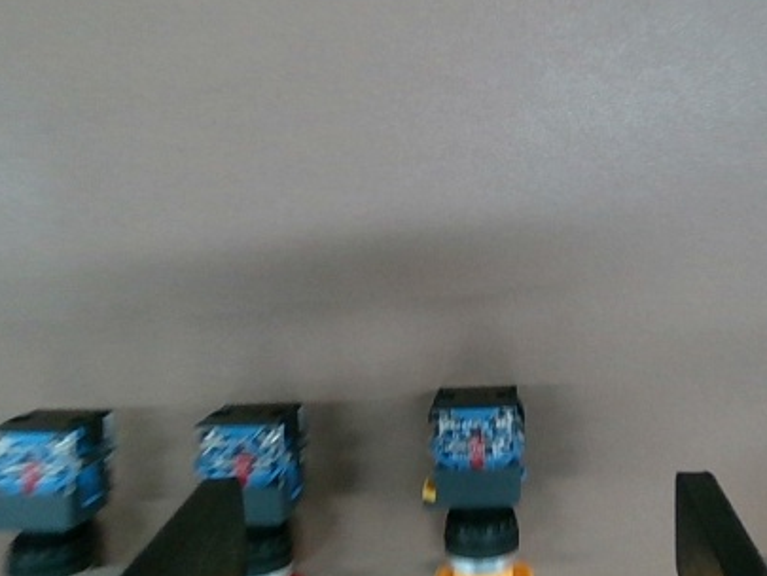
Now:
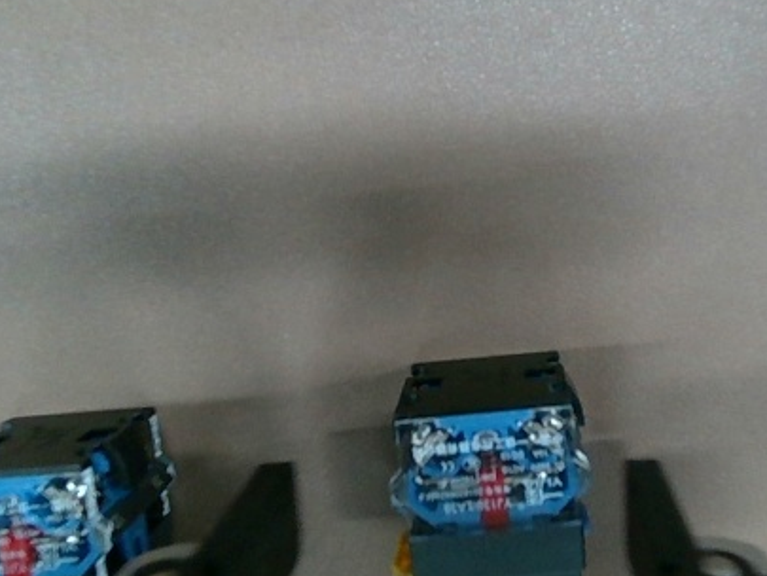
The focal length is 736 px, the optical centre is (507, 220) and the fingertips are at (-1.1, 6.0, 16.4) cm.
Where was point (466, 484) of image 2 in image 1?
[464, 445]
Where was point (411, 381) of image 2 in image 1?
[440, 395]
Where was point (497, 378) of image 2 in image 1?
[482, 396]
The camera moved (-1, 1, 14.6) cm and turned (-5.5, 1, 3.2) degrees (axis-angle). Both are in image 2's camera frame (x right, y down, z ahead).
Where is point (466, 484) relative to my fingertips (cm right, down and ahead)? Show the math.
In image 1: (464, 445)
Lens distortion: small
Without the rotation = (464, 445) rotated by (5.5, -1, -3.2) degrees = (463, 372)
Parallax in y = 372 - 484 = -112 px
Pixels from centre = 372 - 220 = 152 px
Depth = (focal length * move down - pixels from centre * move ahead) / parallax = (736 * 1 - 152 * 14.6) / (-112) = (736 - 2219.2) / (-112) = -1483.2 / (-112) = 13.2 cm
Right of the camera = (x - centre x) * depth / focal length = (466 - 507) * 13.2 / 736 = -0.7 cm
Down from the camera = (y - centre y) * depth / focal length = (484 - 220) * 13.2 / 736 = 4.7 cm
From the fingertips = (right, down, depth) - fingertips = (-0.7, 4.7, 13.2) - (-1.1, 6.0, 16.4) = (0.4, -1.3, -3.2) cm
Is that point where the fingertips would close? maybe
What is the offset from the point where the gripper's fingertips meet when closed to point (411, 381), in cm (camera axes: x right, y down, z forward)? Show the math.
In image 1: (440, 395)
Lens distortion: small
Without the rotation = (440, 395) rotated by (5.5, -1, -3.2) degrees = (436, 326)
Parallax in y = 326 - 381 = -55 px
Pixels from centre = 326 - 220 = 106 px
Depth = (focal length * move down - pixels from centre * move ahead) / parallax = (736 * 1 - 106 * 14.6) / (-55) = (736 - 1547.6) / (-55) = -811.6 / (-55) = 14.8 cm
Right of the camera = (x - centre x) * depth / focal length = (411 - 507) * 14.8 / 736 = -1.9 cm
Down from the camera = (y - centre y) * depth / focal length = (381 - 220) * 14.8 / 736 = 3.2 cm
From the fingertips = (right, down, depth) - fingertips = (-1.9, 3.2, 14.8) - (-1.1, 6.0, 16.4) = (-0.8, -2.8, -1.6) cm
Is that point where the fingertips would close? no
